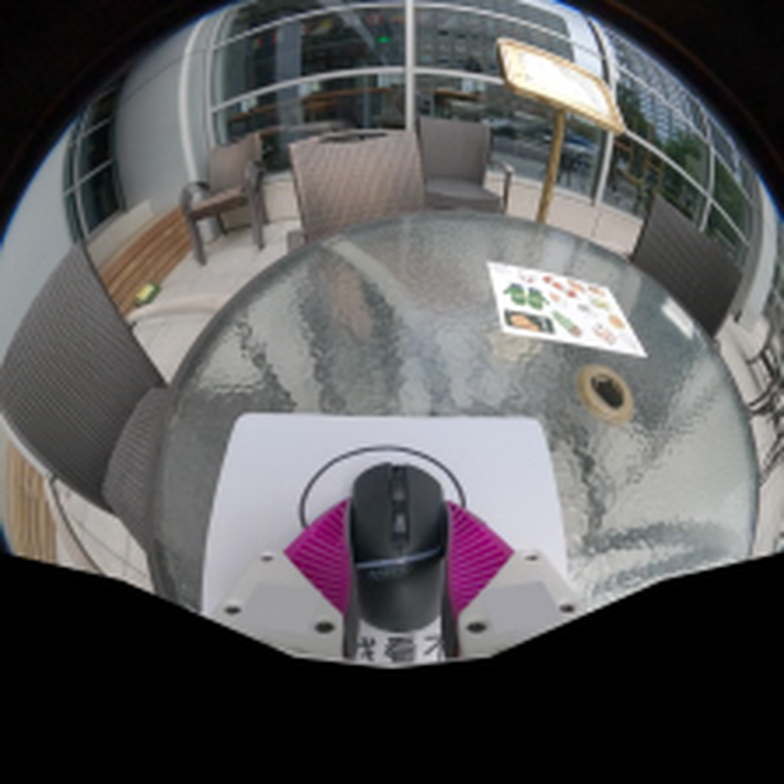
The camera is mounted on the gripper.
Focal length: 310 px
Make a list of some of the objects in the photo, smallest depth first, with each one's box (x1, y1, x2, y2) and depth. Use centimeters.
- white mouse pad: [203, 413, 567, 616]; 22.3 cm
- paper with vegetable pictures: [486, 262, 648, 357]; 34.8 cm
- green object: [504, 284, 525, 304]; 36.0 cm
- brown wicker chair: [290, 130, 424, 248]; 91.3 cm
- brown wicker chair: [420, 116, 514, 214]; 168.4 cm
- green object: [136, 284, 161, 304]; 168.9 cm
- brown wicker chair: [178, 133, 270, 262]; 183.6 cm

